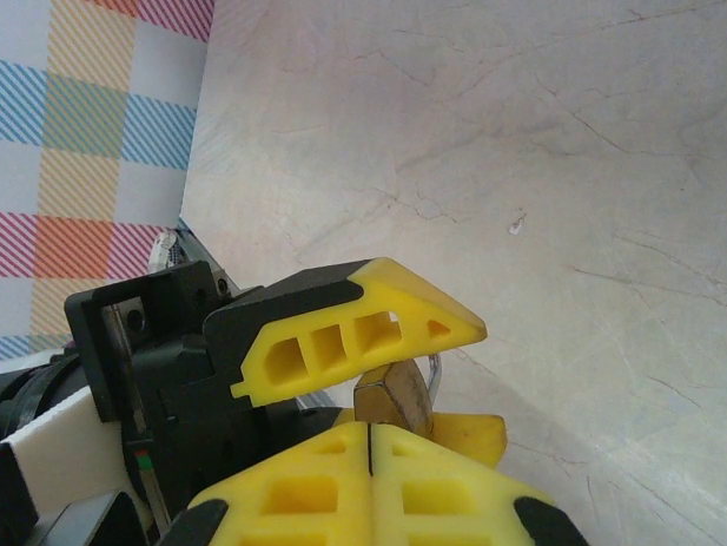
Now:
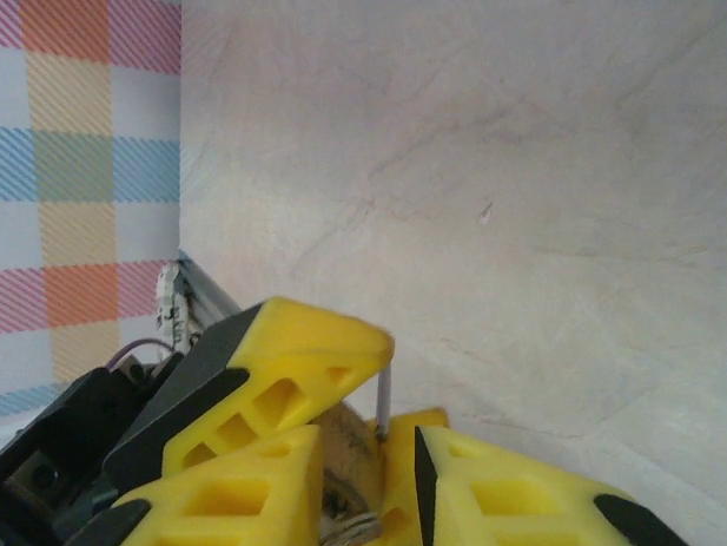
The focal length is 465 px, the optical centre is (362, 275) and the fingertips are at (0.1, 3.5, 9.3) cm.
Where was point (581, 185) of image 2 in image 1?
[625, 209]
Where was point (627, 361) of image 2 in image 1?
[647, 394]
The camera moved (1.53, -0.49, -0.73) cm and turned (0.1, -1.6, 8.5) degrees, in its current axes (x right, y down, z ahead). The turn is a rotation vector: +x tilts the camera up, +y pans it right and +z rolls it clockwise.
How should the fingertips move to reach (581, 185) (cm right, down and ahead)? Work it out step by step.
Same point in image 1: (625, 209)
Lens distortion: small
Corrected for the turn = (625, 209) rotated by (-0.1, 1.6, -8.5) degrees = (629, 169)
Parallax in x = 629 - 581 = 48 px
Pixels from centre = 629 - 362 = 267 px
Depth = (focal length * move right - pixels from centre * move ahead) / parallax = (465 * 1.53 - 267 * (-0.73)) / 48 = (711.45 - (-194.91)) / 48 = 906.36 / 48 = 18.9 cm
Right of the camera = (x - centre x) * depth / focal length = (581 - 362) * 18.9 / 465 = 8.9 cm
Down from the camera = (y - centre y) * depth / focal length = (185 - 275) * 18.9 / 465 = -3.7 cm
Offset = (right, down, depth) - fingertips = (8.9, -3.7, 18.9) - (0.1, 3.5, 9.3) = (8.8, -7.2, 9.6) cm
Between the fingers? no
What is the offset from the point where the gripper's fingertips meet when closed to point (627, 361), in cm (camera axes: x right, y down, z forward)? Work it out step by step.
Same point in image 1: (647, 394)
Lens distortion: small
Corrected for the turn = (647, 394) rotated by (-0.1, 1.6, -8.5) degrees = (680, 352)
Parallax in x = 680 - 627 = 53 px
Pixels from centre = 680 - 362 = 318 px
Depth = (focal length * move right - pixels from centre * move ahead) / parallax = (465 * 1.53 - 318 * (-0.73)) / 53 = (711.45 - (-232.14)) / 53 = 943.59 / 53 = 17.8 cm
Right of the camera ≈ 10.3 cm
Down from the camera ≈ 3.3 cm
Offset = (right, down, depth) - fingertips = (10.3, 3.3, 17.8) - (0.1, 3.5, 9.3) = (10.2, -0.2, 8.5) cm
Between the fingers? no
